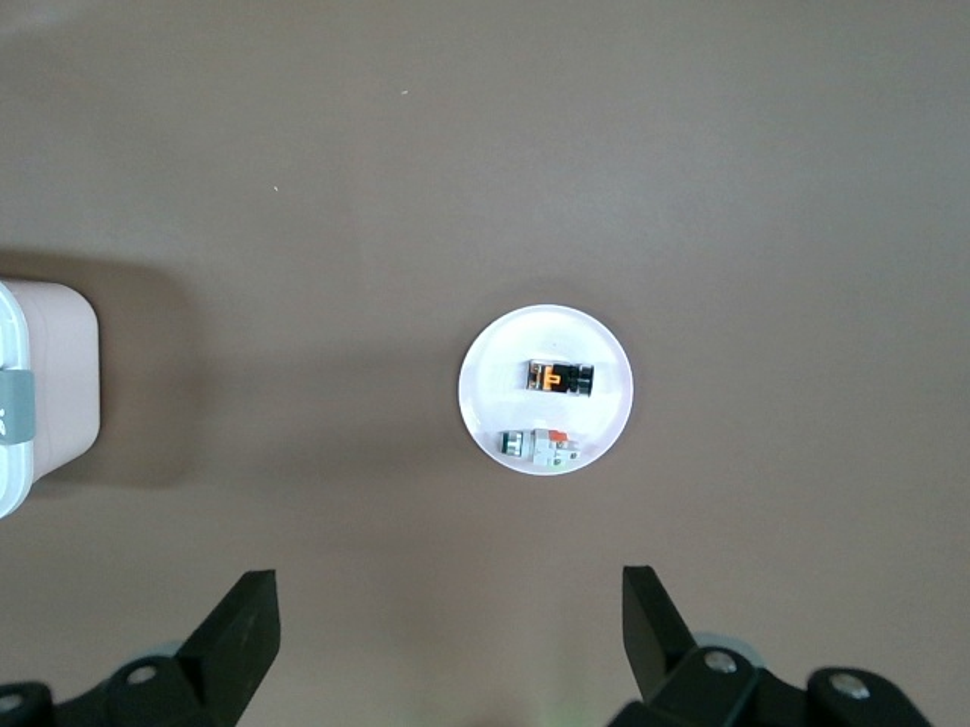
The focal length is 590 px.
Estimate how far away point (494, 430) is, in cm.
64.4
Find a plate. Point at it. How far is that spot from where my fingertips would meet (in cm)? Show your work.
Where the fingertips would meet: pixel (449, 579), depth: about 16.4 cm
Plate: pixel (556, 333), depth: about 62.8 cm
Ahead = object depth - fingertip depth = 62.8 - 16.4 = 46.4 cm
Right of the fingertips: about 8.4 cm
Down from the fingertips: about -9.4 cm
Straight-line distance = sqrt(ahead^2 + right^2 + down^2) = sqrt(46.4^2 + 8.4^2 + (-9.4)^2) = 48.1 cm
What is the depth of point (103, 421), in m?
0.66
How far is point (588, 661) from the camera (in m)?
0.69
